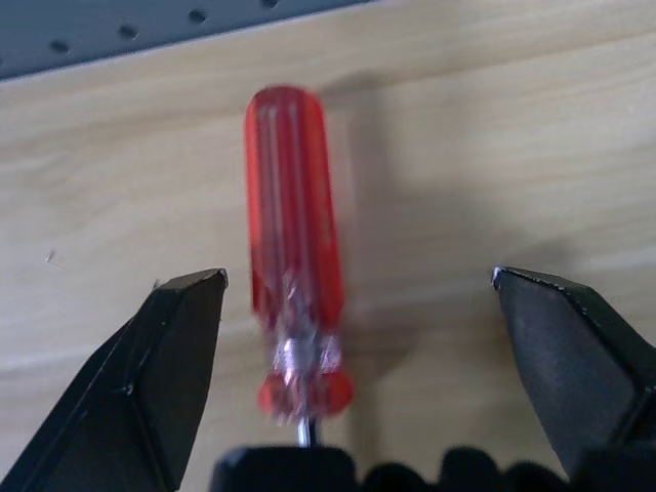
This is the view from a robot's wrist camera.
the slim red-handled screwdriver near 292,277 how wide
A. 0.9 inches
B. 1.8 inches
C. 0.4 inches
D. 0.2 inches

A

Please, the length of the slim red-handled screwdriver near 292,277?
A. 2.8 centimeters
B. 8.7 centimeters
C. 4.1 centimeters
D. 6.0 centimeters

B

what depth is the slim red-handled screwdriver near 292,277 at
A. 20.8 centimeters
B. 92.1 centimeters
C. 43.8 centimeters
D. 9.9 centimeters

D

